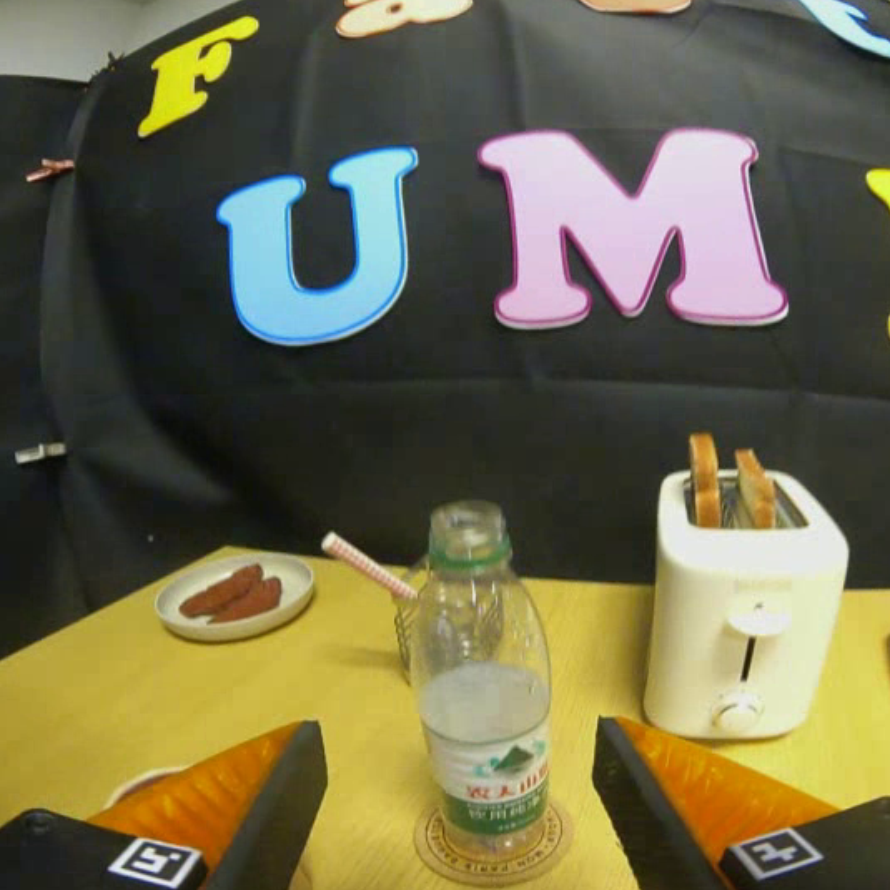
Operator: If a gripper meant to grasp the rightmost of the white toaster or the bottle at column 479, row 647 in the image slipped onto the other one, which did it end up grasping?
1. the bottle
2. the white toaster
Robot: 1
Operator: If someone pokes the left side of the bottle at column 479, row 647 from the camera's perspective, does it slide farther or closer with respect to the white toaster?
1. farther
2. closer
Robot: 2
